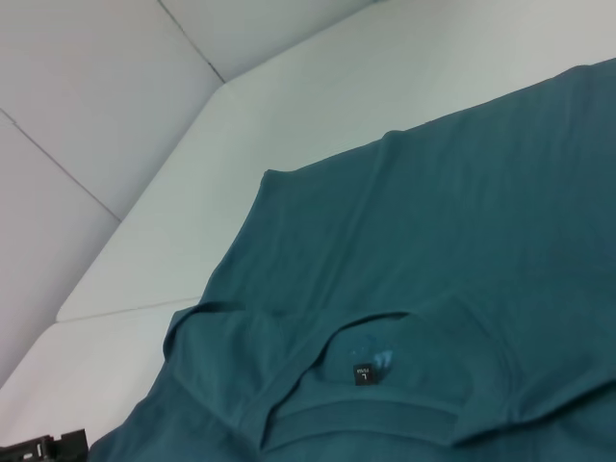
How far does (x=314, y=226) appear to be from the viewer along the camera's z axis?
57.7 centimetres

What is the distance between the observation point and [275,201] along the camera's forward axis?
66.5 cm

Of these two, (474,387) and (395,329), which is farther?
(395,329)

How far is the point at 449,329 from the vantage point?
0.380 meters

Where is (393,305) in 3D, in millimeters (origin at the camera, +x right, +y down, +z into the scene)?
(59, 53, 430)

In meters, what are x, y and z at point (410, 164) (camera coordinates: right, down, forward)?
(0.091, -0.066, 0.548)

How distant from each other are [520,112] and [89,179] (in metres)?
0.713

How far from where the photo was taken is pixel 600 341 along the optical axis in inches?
12.27

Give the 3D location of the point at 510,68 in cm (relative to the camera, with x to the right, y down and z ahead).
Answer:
(18.8, -15.7, 56.0)

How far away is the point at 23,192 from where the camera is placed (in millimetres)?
875

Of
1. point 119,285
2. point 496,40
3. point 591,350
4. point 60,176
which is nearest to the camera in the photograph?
point 591,350

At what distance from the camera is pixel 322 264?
523 mm

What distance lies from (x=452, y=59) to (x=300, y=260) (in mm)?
292

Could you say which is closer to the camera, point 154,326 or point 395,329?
point 395,329

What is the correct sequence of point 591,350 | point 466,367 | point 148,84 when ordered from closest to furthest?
1. point 591,350
2. point 466,367
3. point 148,84

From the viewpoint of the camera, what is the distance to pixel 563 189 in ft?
1.332

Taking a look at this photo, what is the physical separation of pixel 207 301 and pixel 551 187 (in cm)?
34.2

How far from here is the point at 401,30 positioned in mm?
803

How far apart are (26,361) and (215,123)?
0.497 meters

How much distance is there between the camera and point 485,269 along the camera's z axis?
1.308 feet

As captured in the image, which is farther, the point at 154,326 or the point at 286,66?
the point at 286,66

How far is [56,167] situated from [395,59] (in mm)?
547

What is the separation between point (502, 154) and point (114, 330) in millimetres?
484
